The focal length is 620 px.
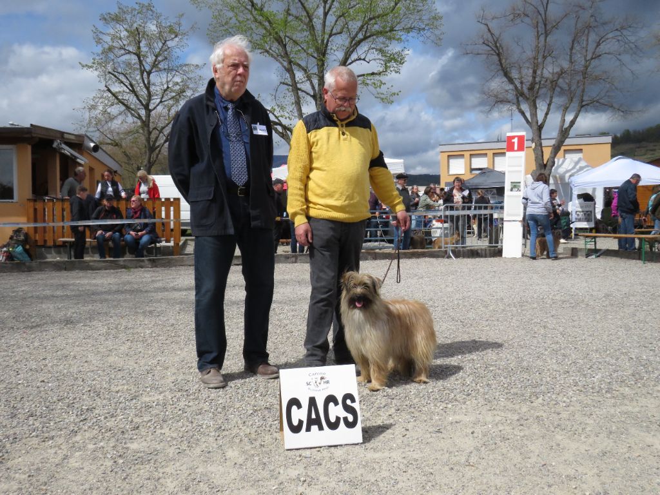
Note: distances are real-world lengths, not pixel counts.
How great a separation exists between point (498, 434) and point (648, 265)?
1096 cm

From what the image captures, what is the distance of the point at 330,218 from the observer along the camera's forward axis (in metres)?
4.23

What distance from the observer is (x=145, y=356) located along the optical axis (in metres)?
5.18

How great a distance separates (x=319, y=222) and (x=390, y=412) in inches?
53.6

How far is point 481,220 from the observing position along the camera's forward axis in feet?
52.3

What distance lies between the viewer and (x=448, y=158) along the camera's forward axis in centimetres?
5441

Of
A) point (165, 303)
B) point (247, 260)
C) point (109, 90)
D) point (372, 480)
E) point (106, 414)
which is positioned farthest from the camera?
point (109, 90)

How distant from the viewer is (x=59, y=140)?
18.0m

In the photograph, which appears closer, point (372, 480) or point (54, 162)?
point (372, 480)

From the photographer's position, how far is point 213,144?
13.6 feet

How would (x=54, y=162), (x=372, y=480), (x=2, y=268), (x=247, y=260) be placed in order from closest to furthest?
(x=372, y=480)
(x=247, y=260)
(x=2, y=268)
(x=54, y=162)

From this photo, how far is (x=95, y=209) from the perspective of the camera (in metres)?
14.2

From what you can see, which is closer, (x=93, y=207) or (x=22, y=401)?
(x=22, y=401)

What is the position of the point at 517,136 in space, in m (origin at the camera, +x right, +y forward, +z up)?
(4.38, 14.41, 2.60)

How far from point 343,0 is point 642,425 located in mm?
26757

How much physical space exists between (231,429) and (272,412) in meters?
0.34

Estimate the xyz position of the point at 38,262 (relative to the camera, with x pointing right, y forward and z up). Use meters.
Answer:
(-5.98, 12.66, -0.31)

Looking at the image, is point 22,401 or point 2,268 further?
point 2,268

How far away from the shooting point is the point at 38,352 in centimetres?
541

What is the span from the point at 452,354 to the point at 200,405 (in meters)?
2.19

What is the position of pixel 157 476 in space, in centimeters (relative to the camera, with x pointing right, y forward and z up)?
(-80, 286, -107)

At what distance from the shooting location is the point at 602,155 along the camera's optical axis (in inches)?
1897

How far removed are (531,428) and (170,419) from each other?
2.06m
